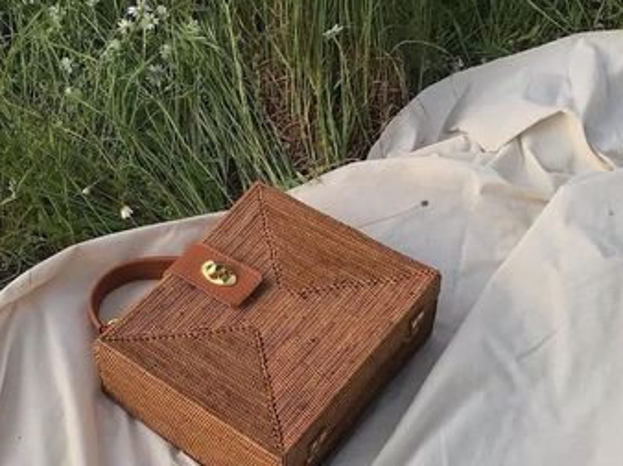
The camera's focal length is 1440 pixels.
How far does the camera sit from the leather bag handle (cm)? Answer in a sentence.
The camera is separated from the leather bag handle by 118.5 centimeters.
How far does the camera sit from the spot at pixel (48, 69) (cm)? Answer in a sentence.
The camera is separated from the spot at pixel (48, 69) by 137.1 centimeters.
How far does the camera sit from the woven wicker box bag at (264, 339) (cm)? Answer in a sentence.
The camera is separated from the woven wicker box bag at (264, 339) by 104.4 centimeters.
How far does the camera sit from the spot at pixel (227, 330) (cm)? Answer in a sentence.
The camera is separated from the spot at pixel (227, 330) by 105.1 centimeters.
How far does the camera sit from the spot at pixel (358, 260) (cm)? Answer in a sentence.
The camera is separated from the spot at pixel (358, 260) by 107.5 centimeters.
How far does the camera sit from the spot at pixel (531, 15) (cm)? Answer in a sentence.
The camera is separated from the spot at pixel (531, 15) by 139.9 centimeters.
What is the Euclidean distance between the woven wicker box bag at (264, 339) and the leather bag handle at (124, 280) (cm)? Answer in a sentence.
A straight line from the woven wicker box bag at (264, 339) to the leather bag handle at (124, 280) would be 18.2 centimeters long.
